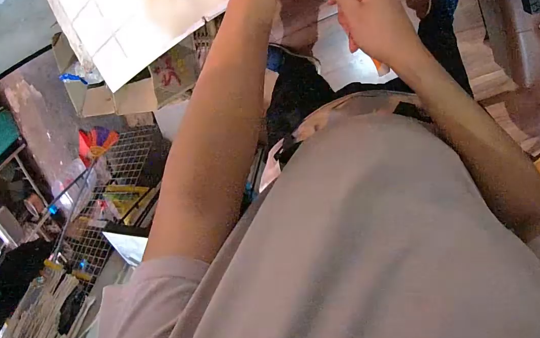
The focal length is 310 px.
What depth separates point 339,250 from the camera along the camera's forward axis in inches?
8.25

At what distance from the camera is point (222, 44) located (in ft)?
0.999

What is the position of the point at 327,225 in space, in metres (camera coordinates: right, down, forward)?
(0.042, 0.042, 0.224)

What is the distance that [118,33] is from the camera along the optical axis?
1.433 ft

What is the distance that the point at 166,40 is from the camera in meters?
0.424

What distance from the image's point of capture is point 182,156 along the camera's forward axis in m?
0.292

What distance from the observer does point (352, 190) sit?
24.5 cm

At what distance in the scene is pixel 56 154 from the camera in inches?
88.54

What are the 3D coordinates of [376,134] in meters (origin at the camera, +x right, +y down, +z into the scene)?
(0.107, -0.035, 0.303)

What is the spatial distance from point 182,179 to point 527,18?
981 mm

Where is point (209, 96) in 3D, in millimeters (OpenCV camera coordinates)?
(-61, -71, 302)

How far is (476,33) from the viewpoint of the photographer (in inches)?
37.08

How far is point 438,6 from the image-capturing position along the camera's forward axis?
94.1cm
